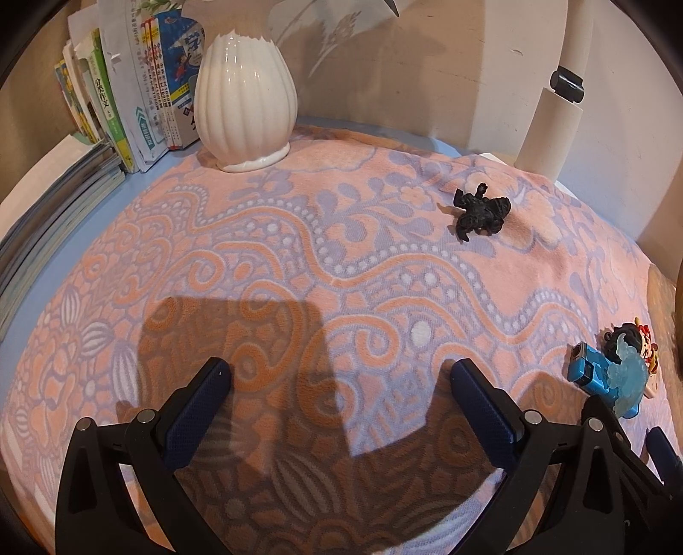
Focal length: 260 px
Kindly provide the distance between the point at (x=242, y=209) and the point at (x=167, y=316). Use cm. Approx. 8.8 centimeters.
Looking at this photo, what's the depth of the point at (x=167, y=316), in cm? Approx. 11.5 centimeters.
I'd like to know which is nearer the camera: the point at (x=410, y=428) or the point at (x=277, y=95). The point at (x=410, y=428).
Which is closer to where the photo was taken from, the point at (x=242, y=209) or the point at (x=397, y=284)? The point at (x=397, y=284).
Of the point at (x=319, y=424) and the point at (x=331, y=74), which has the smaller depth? The point at (x=319, y=424).
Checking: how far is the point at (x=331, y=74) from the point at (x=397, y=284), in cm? Approx. 30.9 centimeters.
